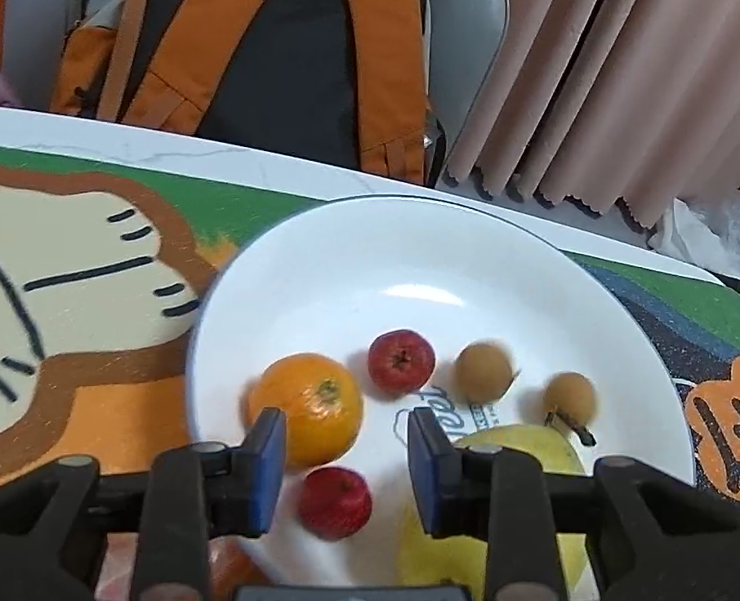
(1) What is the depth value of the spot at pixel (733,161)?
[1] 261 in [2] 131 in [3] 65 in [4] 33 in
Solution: 3
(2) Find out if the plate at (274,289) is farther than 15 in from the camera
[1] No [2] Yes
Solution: 1
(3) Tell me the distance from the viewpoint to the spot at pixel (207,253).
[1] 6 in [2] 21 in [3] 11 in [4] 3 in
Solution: 3
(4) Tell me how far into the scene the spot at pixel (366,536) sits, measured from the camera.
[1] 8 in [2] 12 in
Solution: 1
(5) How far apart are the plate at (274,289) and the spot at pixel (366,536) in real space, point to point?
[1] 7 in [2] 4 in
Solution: 2
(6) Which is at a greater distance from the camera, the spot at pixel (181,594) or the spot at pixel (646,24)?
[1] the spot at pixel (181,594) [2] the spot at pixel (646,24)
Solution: 2
